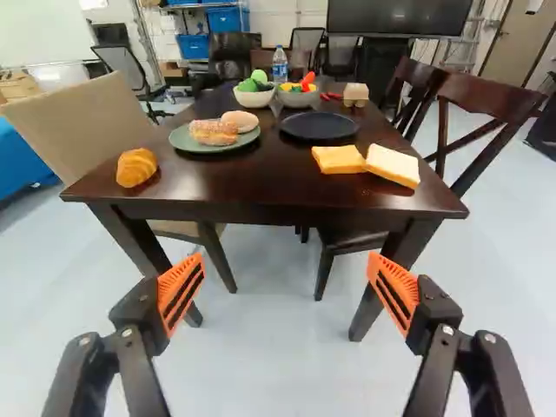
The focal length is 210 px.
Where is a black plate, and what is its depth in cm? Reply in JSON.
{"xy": [319, 126], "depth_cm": 66.8}
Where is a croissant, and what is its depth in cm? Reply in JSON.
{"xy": [135, 168], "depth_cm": 39.6}
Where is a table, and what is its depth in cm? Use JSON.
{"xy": [253, 184], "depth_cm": 42.4}
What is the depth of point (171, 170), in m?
0.461
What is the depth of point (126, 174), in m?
0.389
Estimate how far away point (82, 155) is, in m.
0.662
